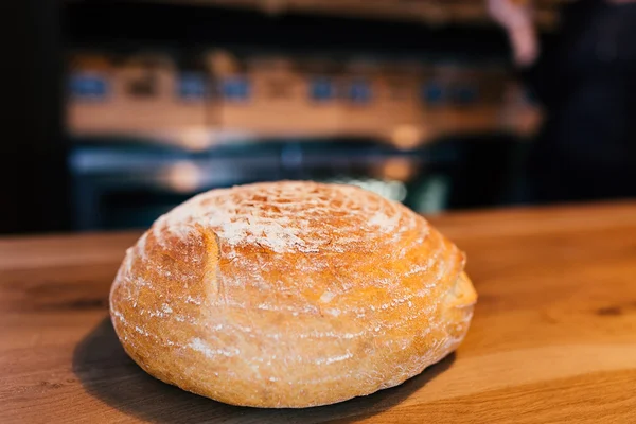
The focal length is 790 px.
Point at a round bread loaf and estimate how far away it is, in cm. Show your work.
Position in the image: (288, 294)
Endpoints: (110, 300), (473, 290)
Size in the image = √((473 − 110)² + (300 − 290)²) = 363 px
True size ≈ 22.0 cm
Depth = focal length × true size ÷ size in the image = 790 × 22.0 ÷ 363 = 47.9 cm
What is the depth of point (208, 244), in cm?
49.3
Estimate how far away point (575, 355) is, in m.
0.546
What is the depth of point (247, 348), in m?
0.456
